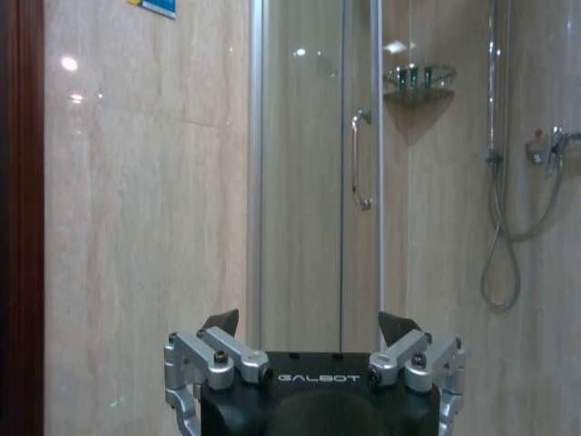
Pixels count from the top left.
<question>Depth check: is the surface at 353,102 in front of the surface at 546,222 from the camera's point of view? Yes or no?</question>
<answer>yes</answer>
<question>Which would the camera see as farther away: the surface at 523,54 or the surface at 90,173?</question>
<answer>the surface at 523,54</answer>
<question>What depth does the camera see the surface at 117,144 at?</question>
<answer>27.8 inches</answer>
<question>Which one is farther, camera-wise: the surface at 245,100 or the surface at 93,52?</question>
<answer>the surface at 245,100</answer>
<question>What is the Euclidean distance between the surface at 93,52 and the surface at 245,100?</question>
<answer>14.9 inches</answer>
